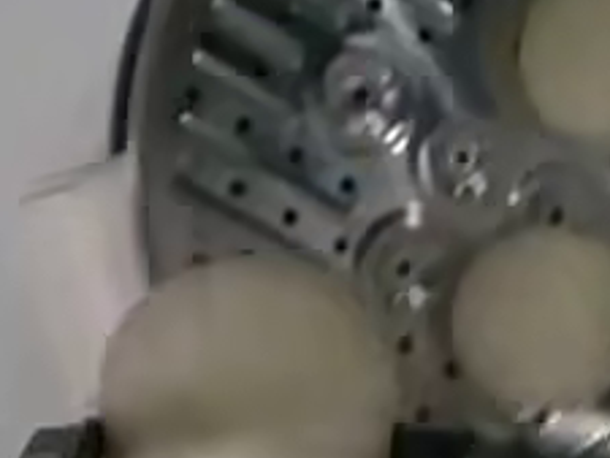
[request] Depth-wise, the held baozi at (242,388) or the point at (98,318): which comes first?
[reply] The held baozi at (242,388), by the look of it.
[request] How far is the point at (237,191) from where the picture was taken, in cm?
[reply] Roughly 35.9 centimetres.
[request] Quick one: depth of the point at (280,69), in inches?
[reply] Looks like 14.2 inches.
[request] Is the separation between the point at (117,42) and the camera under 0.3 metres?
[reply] No
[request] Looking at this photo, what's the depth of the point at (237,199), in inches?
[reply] About 14.2 inches from the camera.
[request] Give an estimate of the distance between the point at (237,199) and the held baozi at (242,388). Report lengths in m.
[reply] Roughly 0.148 metres in a straight line.
